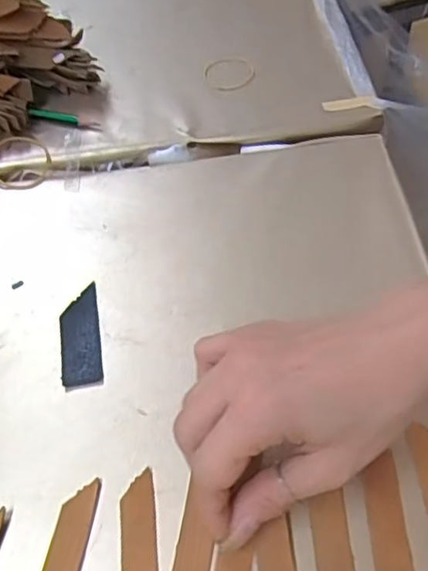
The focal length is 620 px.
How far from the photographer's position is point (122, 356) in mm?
352

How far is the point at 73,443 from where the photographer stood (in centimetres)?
32.3

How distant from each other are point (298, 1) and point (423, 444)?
413 mm

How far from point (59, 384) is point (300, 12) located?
394 millimetres

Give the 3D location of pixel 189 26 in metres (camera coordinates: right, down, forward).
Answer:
(-0.020, -0.217, 0.512)

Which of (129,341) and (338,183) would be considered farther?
(338,183)

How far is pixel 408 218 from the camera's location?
38.7cm

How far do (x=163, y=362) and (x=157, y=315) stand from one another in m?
0.031

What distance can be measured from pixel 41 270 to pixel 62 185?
0.241 ft

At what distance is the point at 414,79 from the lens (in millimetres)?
667

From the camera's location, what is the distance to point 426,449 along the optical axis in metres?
0.312

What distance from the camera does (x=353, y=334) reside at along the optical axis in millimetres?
269

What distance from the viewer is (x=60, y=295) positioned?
375 mm

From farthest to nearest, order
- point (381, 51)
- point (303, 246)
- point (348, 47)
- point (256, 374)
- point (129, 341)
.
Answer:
point (381, 51), point (348, 47), point (303, 246), point (129, 341), point (256, 374)

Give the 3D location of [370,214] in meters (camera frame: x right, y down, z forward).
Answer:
(0.101, -0.046, 0.401)

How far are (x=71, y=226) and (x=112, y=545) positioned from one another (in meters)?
0.202

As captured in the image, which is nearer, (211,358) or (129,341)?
(211,358)

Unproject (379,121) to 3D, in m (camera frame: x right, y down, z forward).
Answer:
(0.120, -0.119, 0.448)

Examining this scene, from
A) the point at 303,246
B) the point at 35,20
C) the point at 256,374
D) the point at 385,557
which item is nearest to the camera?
the point at 256,374

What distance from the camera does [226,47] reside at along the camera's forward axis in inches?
19.59

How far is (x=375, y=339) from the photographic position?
0.867 feet

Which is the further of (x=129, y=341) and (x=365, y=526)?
(x=129, y=341)

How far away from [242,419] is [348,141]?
25.6 centimetres
